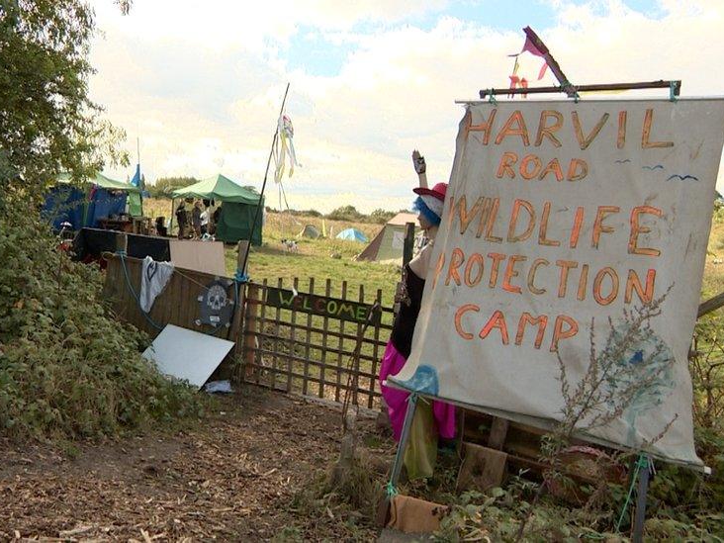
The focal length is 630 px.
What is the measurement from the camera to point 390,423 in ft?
17.3

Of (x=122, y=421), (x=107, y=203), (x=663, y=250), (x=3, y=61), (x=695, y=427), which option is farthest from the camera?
(x=107, y=203)

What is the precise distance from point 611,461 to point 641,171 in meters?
1.59

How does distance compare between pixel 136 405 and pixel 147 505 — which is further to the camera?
pixel 136 405

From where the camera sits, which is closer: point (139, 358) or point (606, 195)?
point (606, 195)

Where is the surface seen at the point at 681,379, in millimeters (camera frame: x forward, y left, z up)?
(3111, -1540, -520)

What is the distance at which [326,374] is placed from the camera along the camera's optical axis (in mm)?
7173

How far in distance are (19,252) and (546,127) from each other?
4.83 metres

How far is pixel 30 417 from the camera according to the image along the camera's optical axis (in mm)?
4178

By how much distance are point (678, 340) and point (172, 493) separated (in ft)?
9.89

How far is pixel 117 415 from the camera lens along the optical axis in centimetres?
483

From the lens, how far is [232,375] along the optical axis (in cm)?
641

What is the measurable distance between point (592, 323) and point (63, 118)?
7479 millimetres

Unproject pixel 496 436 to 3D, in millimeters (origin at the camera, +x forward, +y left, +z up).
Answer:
(4288, -899, -1113)

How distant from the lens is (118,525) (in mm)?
3245

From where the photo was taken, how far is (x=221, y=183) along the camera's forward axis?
21595 mm

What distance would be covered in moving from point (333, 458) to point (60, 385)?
2.11 metres

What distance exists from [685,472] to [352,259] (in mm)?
17712

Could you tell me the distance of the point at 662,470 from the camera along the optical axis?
381cm

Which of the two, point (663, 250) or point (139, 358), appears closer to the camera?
point (663, 250)

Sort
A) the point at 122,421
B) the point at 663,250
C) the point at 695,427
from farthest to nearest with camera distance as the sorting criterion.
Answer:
the point at 122,421
the point at 695,427
the point at 663,250

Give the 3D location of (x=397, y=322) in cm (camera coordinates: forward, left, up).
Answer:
(463, -25, -38)

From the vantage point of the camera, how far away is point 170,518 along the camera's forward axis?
11.3ft
